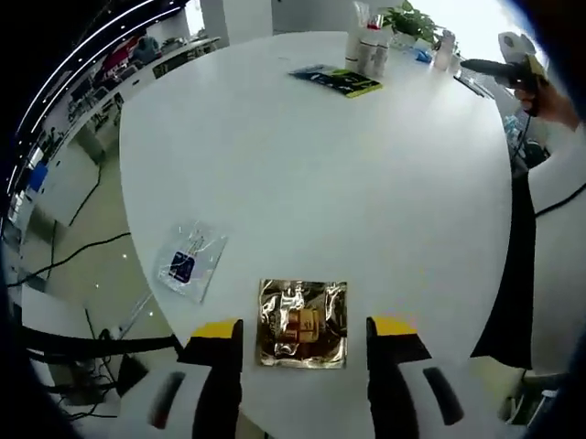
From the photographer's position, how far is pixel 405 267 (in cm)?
13.7

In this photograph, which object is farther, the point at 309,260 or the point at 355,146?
the point at 355,146

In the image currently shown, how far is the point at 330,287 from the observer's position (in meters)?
0.13

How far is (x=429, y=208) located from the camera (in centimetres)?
15.9

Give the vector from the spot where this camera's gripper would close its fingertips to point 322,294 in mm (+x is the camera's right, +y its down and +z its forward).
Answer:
(17, -6, 6)

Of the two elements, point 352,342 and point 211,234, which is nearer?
point 352,342

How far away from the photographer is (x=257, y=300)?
129mm

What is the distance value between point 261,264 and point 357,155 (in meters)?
0.14

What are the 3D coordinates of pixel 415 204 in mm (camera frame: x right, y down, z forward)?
(109, -26, 161)

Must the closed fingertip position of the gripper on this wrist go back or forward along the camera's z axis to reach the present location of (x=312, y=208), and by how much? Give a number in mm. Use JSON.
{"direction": "forward", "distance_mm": 34}

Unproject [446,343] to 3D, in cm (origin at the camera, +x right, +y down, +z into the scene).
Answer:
(12.1, 9.3, 10.7)

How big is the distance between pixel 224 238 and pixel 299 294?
7.4cm

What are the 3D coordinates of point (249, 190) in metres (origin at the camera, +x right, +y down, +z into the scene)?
(-0.047, -0.037, 0.167)

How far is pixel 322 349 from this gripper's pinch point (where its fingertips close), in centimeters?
3.6

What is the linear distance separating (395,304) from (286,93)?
0.31m

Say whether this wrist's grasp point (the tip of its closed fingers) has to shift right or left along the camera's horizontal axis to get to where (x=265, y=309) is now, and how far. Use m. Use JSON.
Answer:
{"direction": "left", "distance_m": 0.022}

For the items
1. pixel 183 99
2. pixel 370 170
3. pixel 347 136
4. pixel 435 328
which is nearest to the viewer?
pixel 435 328

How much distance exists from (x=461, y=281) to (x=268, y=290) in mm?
171

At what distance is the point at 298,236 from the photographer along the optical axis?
14.9 cm

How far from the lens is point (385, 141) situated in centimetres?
19.7

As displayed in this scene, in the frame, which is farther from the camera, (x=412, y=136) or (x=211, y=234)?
(x=412, y=136)

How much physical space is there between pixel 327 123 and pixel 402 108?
0.15m

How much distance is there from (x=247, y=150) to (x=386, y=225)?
158 millimetres

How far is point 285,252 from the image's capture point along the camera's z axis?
14.3 centimetres

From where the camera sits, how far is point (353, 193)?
165mm

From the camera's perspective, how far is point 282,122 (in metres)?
0.21

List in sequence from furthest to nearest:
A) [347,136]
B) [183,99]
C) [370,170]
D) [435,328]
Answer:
1. [183,99]
2. [347,136]
3. [370,170]
4. [435,328]
